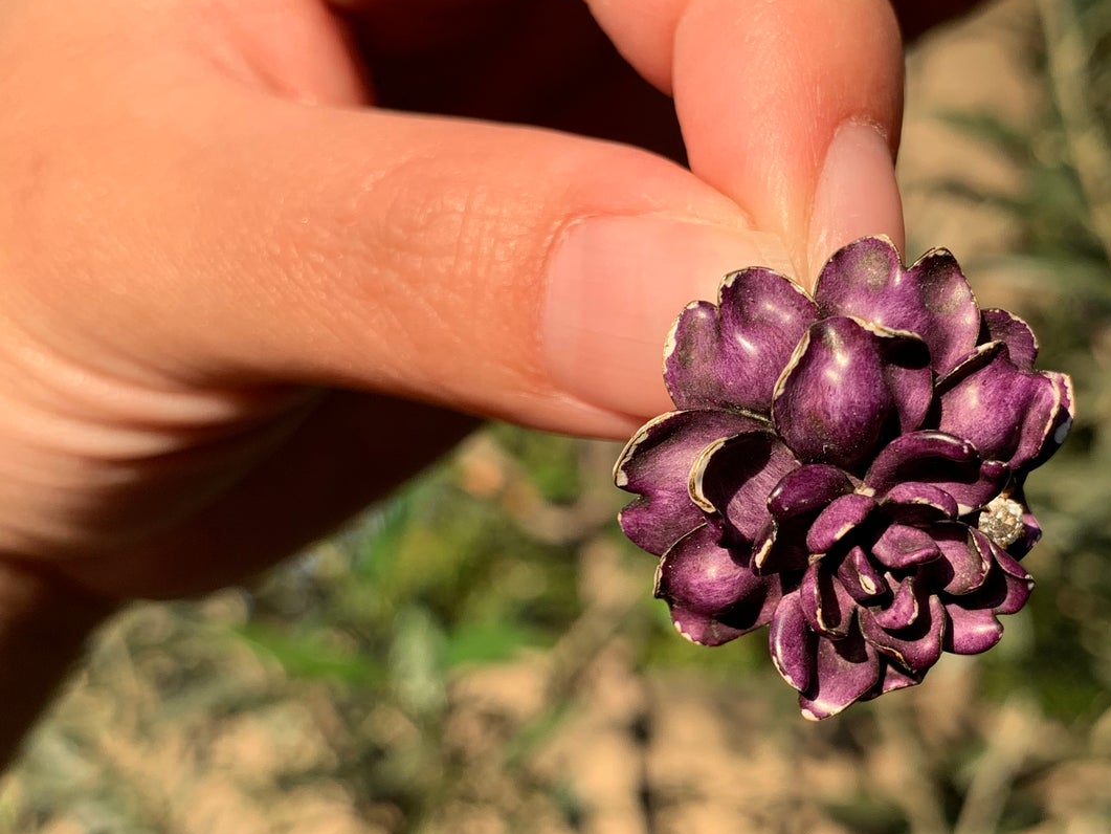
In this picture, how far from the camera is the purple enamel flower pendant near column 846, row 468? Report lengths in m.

0.128 m.

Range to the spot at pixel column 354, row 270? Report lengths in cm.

15.1 cm.

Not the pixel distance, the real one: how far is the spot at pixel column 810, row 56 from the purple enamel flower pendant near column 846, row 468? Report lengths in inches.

1.3 in.

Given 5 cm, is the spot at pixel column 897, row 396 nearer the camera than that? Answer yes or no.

No.

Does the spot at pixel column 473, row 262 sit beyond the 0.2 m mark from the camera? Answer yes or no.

No.

